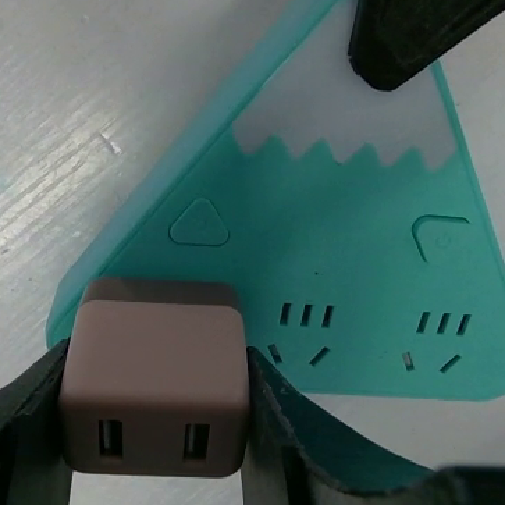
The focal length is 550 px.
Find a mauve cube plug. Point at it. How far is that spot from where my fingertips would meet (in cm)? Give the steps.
Where the fingertips would meet: pixel (164, 356), depth: about 14.9 cm
Mauve cube plug: pixel (153, 351), depth: about 11.8 cm
Forward = object depth - fingertip depth = 11.8 - 14.9 = -3.1 cm
Right of the fingertips: about -0.1 cm
Down from the fingertips: about -0.5 cm
Total distance = sqrt(forward^2 + right^2 + down^2) = sqrt((-3.1)^2 + (-0.1)^2 + (-0.5)^2) = 3.1 cm
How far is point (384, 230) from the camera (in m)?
0.146
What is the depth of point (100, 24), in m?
0.167
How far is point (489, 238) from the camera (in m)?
0.150
